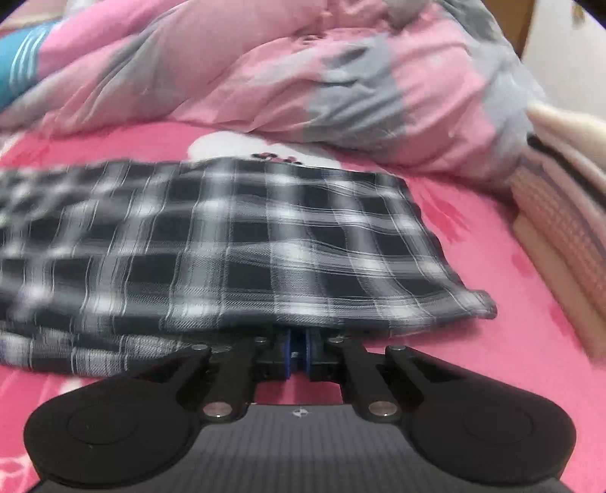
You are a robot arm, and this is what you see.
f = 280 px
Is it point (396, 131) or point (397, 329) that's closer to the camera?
Closer: point (397, 329)

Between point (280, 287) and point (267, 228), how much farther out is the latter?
Depth difference is 4.6 cm.

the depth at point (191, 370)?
7.7 cm, roughly.

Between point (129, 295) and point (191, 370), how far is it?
I'd say 10.2 cm.

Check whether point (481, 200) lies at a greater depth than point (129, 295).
yes

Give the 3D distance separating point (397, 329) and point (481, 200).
Around 35.4 cm.

